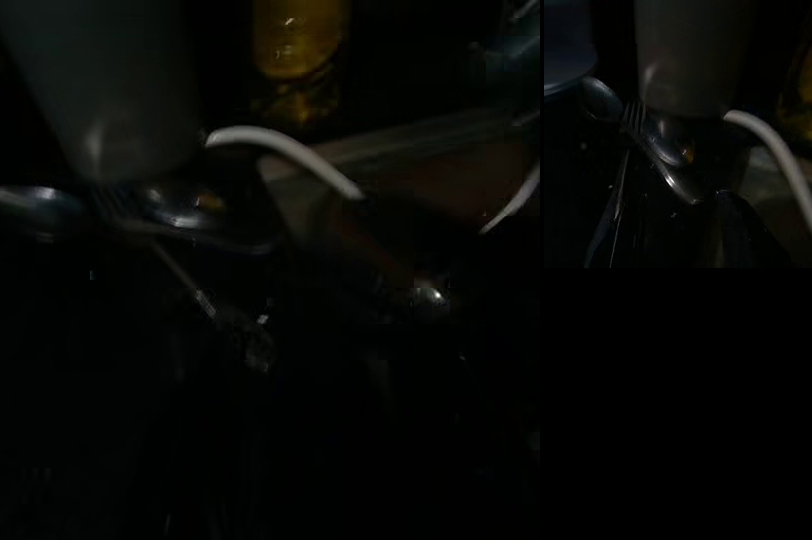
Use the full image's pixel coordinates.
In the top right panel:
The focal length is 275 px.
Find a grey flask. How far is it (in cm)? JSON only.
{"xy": [690, 50], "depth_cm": 24.2}
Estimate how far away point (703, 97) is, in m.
0.264
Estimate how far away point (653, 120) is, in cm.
26.9
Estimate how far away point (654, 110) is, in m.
0.284
